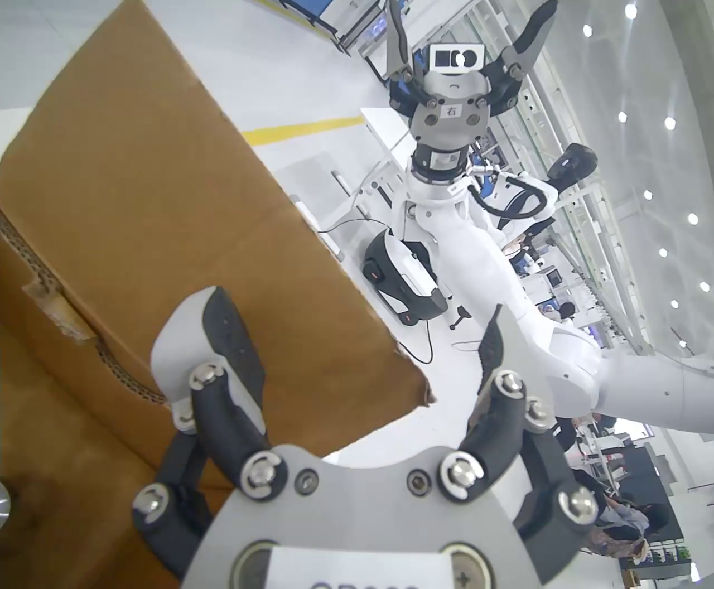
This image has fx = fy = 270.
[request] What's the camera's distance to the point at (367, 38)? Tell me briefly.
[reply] Its depth is about 4.46m.
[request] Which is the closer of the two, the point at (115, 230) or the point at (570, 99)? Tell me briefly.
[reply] The point at (115, 230) is the nearer one.
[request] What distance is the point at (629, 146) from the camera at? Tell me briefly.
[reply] It's about 4.73m away.
